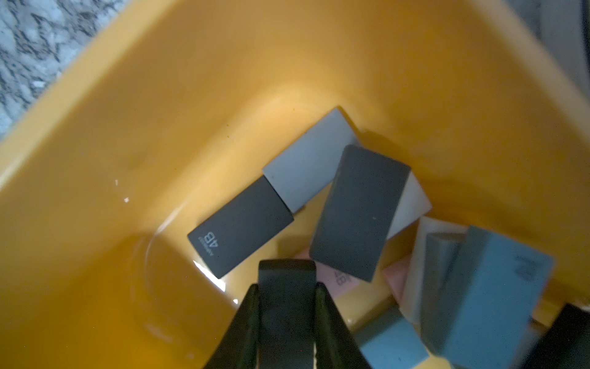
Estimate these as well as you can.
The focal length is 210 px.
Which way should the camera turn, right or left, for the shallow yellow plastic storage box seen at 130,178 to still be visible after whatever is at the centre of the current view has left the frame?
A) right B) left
B

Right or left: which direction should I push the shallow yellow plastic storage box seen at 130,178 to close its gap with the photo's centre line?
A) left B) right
B

